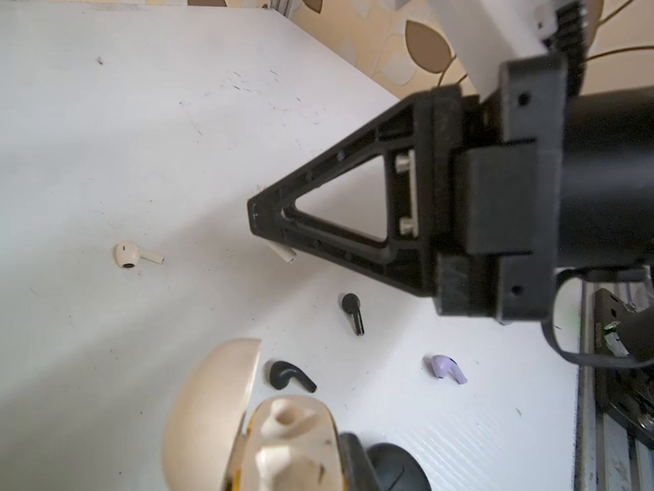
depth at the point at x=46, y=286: 19.0 cm
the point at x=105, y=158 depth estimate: 27.6 cm
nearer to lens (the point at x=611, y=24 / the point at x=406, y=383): the point at x=406, y=383
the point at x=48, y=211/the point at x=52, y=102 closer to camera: the point at x=48, y=211
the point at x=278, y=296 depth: 26.0 cm
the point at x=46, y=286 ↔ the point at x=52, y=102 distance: 19.5 cm
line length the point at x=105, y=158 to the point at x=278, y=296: 18.6 cm
